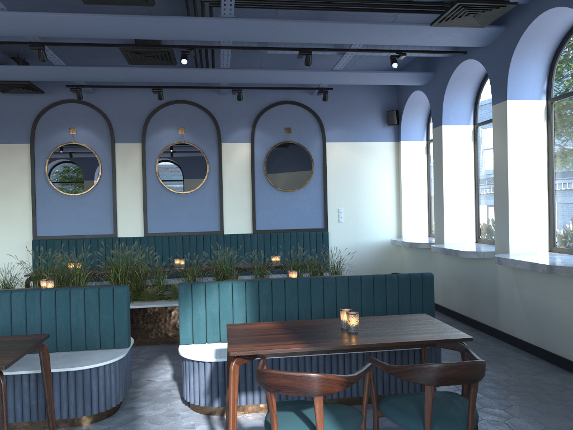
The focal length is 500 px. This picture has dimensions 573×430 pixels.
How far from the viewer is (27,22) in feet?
15.8

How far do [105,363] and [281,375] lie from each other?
1.91 m

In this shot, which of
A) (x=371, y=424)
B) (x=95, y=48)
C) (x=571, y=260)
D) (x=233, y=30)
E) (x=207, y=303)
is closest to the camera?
(x=371, y=424)

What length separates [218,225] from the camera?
830 cm

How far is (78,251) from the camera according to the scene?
312 inches

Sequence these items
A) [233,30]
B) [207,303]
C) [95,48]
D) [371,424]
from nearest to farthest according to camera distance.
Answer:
[371,424], [207,303], [233,30], [95,48]

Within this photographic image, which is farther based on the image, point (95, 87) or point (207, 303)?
point (95, 87)

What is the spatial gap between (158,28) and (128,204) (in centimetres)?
374

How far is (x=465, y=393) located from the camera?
2.83 m

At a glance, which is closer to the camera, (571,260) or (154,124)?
(571,260)

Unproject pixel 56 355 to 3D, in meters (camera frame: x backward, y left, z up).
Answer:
(-3.85, 1.79, -1.09)

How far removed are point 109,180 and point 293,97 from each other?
10.9 feet

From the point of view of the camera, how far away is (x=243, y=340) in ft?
9.80

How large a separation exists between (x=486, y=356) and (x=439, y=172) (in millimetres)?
2944

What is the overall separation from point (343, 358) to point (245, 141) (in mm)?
5232

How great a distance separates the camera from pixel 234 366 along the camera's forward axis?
2.77 m

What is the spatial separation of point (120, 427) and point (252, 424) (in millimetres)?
950

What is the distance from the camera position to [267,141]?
27.6ft

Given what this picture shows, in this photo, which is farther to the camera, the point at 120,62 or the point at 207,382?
the point at 120,62

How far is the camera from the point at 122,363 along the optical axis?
12.8 ft

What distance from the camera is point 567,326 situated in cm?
457

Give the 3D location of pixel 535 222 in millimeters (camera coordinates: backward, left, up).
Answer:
(-5497, -2761, -84)

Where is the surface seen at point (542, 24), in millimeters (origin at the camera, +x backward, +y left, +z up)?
(-5014, -2587, 1925)
